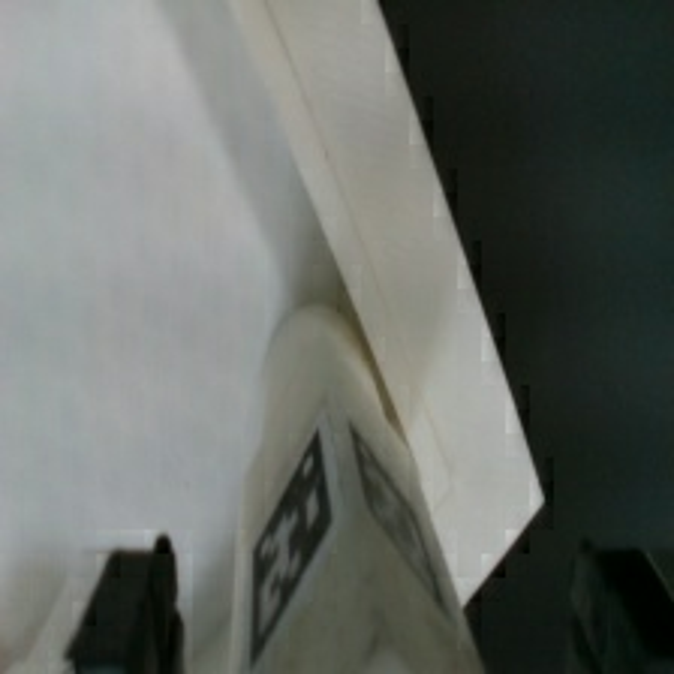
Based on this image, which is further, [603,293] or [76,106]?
[603,293]

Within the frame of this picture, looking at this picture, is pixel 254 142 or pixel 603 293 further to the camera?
pixel 603 293

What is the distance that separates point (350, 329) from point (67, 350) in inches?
3.16

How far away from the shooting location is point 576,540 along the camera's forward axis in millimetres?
175

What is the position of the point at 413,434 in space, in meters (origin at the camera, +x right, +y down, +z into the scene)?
(0.019, 0.015, 0.126)

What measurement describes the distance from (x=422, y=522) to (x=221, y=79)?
0.085m

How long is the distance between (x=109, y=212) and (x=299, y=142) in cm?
5.8

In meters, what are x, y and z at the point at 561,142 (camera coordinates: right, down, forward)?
(0.068, -0.033, 0.149)

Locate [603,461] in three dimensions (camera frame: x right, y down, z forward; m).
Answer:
(0.094, 0.026, 0.171)

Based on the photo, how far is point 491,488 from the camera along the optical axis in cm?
13.3

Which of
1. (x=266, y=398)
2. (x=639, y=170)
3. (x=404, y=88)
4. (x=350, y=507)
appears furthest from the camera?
(x=639, y=170)

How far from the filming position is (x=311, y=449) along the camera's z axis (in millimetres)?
93

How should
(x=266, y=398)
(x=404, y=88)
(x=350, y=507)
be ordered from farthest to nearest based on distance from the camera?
(x=266, y=398), (x=404, y=88), (x=350, y=507)

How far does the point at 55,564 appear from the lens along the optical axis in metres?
0.145

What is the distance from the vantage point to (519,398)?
16.1 centimetres

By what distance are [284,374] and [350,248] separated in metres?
0.026

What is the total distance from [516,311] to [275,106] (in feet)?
0.297

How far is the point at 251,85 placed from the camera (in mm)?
130

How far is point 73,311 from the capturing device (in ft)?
0.438

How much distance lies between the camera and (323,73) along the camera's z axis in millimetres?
107

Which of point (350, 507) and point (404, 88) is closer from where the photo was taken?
point (350, 507)

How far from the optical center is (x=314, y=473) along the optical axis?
0.087 meters
